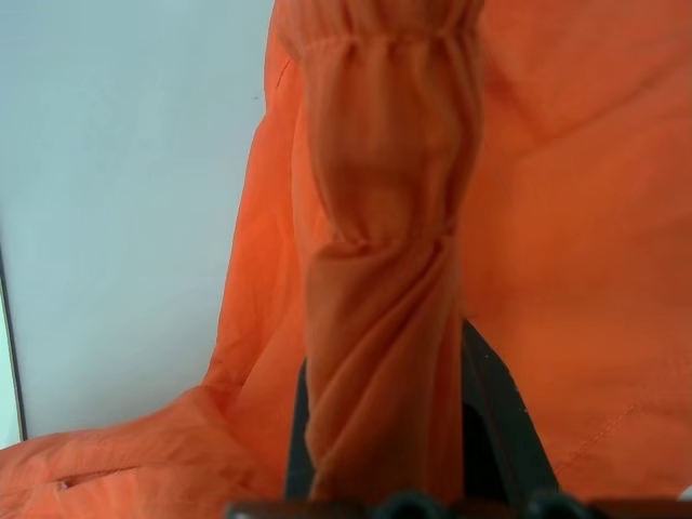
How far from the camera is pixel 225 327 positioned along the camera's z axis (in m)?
0.213

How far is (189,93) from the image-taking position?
0.925ft

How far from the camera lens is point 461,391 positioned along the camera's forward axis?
0.070 m

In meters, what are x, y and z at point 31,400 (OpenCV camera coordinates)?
(-0.195, 0.088, 0.265)

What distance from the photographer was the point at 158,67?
11.72 inches

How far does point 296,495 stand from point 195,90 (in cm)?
27.7

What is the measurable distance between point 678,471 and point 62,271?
0.335m

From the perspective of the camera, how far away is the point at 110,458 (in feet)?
0.577

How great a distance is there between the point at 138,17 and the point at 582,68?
0.308 m

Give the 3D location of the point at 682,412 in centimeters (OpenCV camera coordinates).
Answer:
(11.2, 5.1, 14.0)

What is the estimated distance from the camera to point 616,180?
0.534ft

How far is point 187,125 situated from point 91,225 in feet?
0.304

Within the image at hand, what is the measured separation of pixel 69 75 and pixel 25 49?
67 mm

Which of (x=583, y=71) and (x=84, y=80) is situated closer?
(x=583, y=71)

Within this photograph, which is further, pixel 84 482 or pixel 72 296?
pixel 72 296

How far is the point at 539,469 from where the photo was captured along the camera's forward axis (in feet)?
0.206

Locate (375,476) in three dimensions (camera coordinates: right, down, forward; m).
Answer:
(0.005, 0.034, 0.067)

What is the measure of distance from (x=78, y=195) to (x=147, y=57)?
10.9 cm

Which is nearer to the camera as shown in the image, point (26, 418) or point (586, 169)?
point (586, 169)

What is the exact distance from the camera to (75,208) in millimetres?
291

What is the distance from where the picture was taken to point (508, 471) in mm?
62

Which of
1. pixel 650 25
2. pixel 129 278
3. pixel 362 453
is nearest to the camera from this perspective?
pixel 362 453

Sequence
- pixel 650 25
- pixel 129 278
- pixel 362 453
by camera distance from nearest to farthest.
1. pixel 362 453
2. pixel 650 25
3. pixel 129 278
